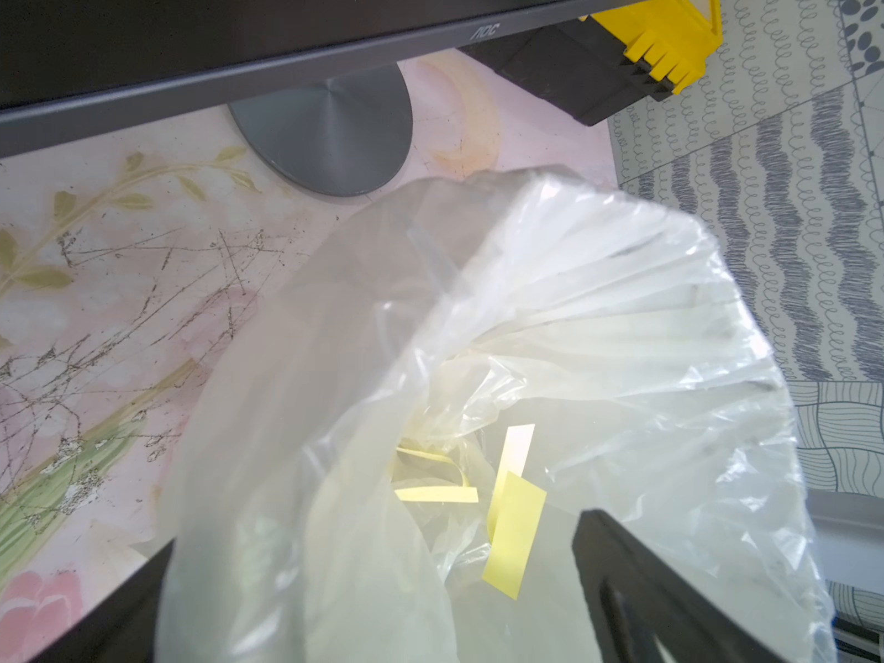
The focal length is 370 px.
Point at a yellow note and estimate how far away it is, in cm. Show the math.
Position in the image: (524, 498)
Endpoints: (497, 588), (527, 481)
Span in pixels = √((527 − 497)² + (588 − 481)²) = 111 px
Physical span ≈ 6.2 cm
Depth = focal length × physical span / span in pixels = 370 × 6.2 / 111 = 20.7 cm
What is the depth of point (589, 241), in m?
0.124
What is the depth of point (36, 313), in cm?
26.1
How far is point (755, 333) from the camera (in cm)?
15.1
